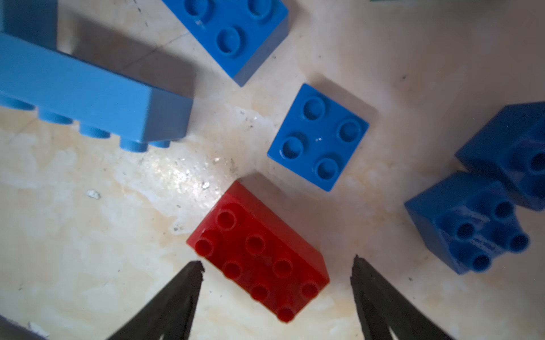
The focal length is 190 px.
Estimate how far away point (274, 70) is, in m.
0.094
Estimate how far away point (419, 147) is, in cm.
9.8
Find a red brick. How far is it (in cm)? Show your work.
Pixel: (257, 262)
Opposite edges: (210, 211), (311, 300)
Size in the image = √((311 - 210)² + (300 - 211)²) = 135 px
Real size ≈ 5.8 cm
Distance from the camera = focal length · real size / size in the image = 190 · 5.8 / 135 = 8.2 cm
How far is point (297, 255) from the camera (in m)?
0.085
